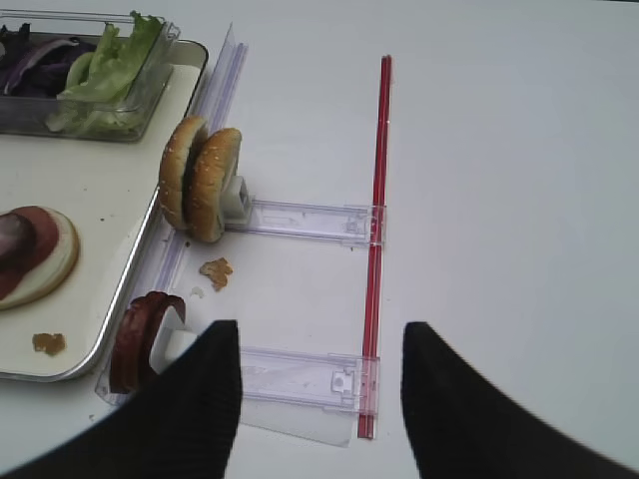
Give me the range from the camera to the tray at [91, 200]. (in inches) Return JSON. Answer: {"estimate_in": 17}
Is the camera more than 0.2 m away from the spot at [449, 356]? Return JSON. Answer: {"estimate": false}
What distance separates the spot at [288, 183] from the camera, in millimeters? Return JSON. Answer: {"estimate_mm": 438}
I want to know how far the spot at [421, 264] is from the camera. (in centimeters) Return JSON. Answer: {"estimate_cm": 39}
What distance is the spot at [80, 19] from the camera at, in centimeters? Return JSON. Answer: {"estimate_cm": 53}
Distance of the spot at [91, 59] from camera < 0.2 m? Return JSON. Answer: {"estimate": false}
